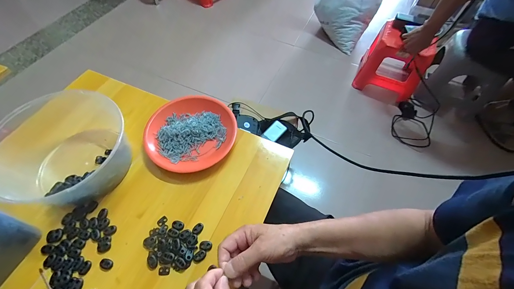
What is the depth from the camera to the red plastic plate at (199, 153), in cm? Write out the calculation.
Edge pixels: (143, 134), (236, 134)
Actual span across the line of sight ≈ 20.5 cm
Span in pixels = 236 - 143 = 93 px
Focal length ≈ 240 px
Depth = focal length × actual span / span in pixels = 240 × 20.5 / 93 = 52.9 cm
